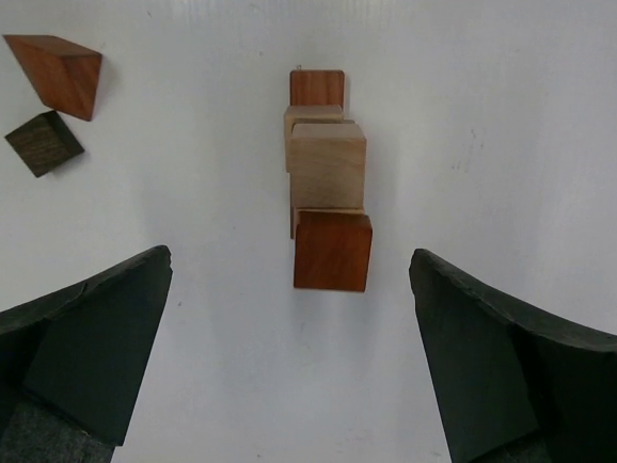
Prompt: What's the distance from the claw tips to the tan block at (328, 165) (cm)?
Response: 4.1 centimeters.

